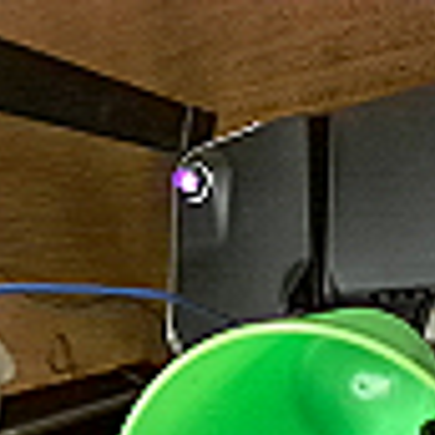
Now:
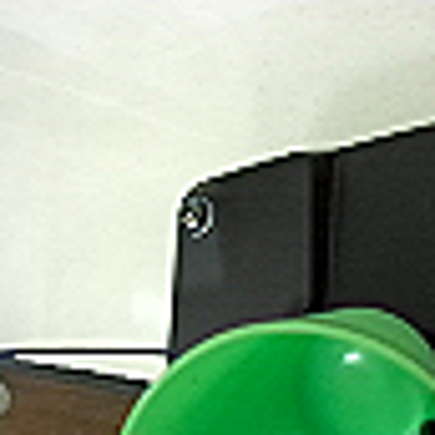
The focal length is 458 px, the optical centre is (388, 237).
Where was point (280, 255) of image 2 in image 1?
[279, 216]
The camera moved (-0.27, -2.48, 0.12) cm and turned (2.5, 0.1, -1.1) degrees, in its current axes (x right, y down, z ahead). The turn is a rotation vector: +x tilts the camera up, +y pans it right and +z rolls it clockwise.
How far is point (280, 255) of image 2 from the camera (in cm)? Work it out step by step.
In image 1: (279, 216)
Lens distortion: small
Without the rotation = (279, 216) rotated by (-2.5, -0.1, 1.1) degrees = (279, 234)
Disparity in y = 234 − 255 = -21 px
Pixels from centre = 234 − 237 = -3 px
Depth = (focal length × move down − pixels from centre × move ahead) ÷ disparity = (458 × (-2.48) − (-3) × 0.12) ÷ (-21) = (-1135.84 − (-0.36)) ÷ (-21) = -1135.48 ÷ (-21) = 54.1 cm
